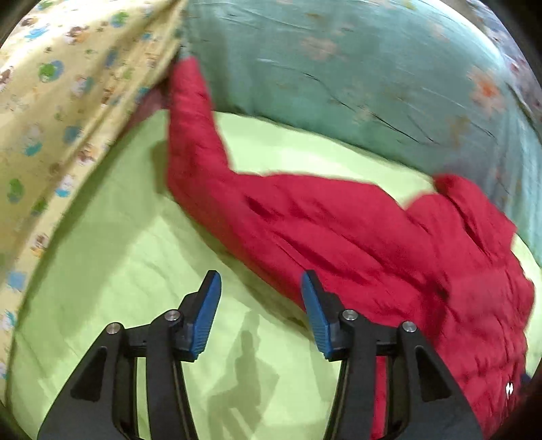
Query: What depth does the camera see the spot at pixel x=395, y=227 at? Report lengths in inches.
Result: 7.0
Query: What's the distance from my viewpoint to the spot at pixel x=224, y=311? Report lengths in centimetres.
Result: 17.9
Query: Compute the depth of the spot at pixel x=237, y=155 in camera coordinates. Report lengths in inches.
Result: 11.7
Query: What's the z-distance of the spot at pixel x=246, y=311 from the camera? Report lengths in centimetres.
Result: 18.0
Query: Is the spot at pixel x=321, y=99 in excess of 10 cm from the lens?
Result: yes
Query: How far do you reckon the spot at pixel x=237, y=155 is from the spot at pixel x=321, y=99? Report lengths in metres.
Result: 0.168
